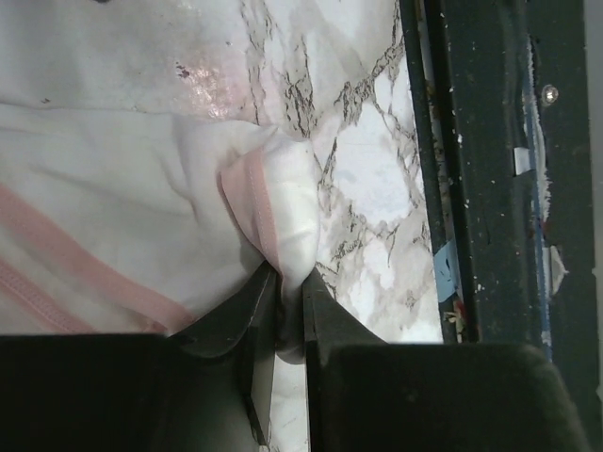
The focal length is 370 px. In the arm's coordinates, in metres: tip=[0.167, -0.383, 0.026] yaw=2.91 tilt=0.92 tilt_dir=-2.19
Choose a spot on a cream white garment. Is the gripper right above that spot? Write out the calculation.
Cream white garment: at (122, 239)
Where the gripper would land: (279, 273)
Offset right in the image: about -0.060 m
Offset up in the image: about 0.018 m
Image right, in the arm's axes = (cos(yaw), sin(yaw)) = (cos(2.91), sin(2.91)) = (-0.973, 0.230)
Image up, in the arm's axes = (-sin(yaw), cos(yaw)) = (-0.230, -0.973)
Move = offset right * image right + offset up * image up = -0.060 * (-0.973, 0.230) + 0.018 * (-0.230, -0.973) = (0.054, -0.031) m
New position = tip + move = (0.167, -0.383) + (0.054, -0.031) = (0.221, -0.414) m
Distance to move = sqrt(0.054^2 + (-0.031)^2) = 0.062 m
Lined up (within 0.02 m)? 0.062 >= 0.02, so no
